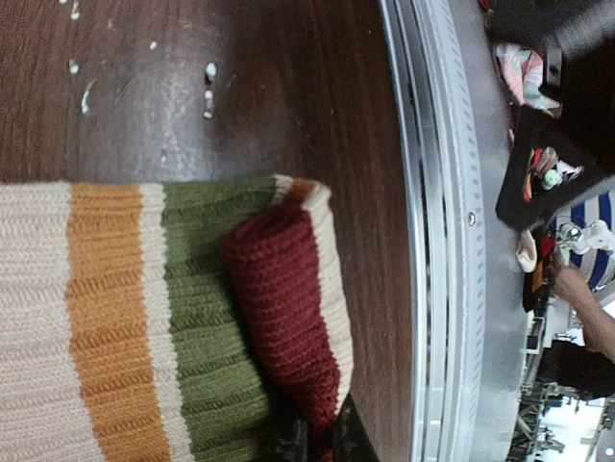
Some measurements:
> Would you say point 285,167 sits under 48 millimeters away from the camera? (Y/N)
N
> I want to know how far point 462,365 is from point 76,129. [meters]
Just about 0.259 meters.
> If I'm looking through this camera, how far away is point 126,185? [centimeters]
That's 6.2 centimeters.
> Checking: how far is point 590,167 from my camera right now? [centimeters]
Roughly 10.8 centimeters from the viewpoint.
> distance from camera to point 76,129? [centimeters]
It's roughly 5.4 centimeters from the lens.
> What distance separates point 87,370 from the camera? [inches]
Looks like 2.1 inches.
